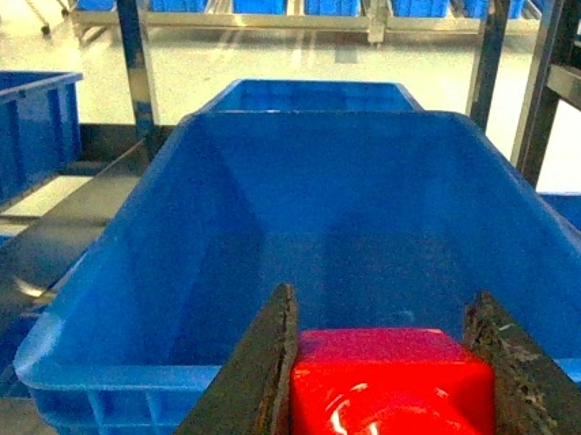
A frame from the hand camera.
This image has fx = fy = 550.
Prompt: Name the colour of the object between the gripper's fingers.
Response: Bright red

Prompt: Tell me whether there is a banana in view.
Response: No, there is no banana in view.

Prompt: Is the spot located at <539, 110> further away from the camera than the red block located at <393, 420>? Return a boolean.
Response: true

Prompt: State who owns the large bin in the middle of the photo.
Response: I can't tell from the photo who owns the bin.

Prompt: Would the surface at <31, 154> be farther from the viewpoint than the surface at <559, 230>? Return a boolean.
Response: true

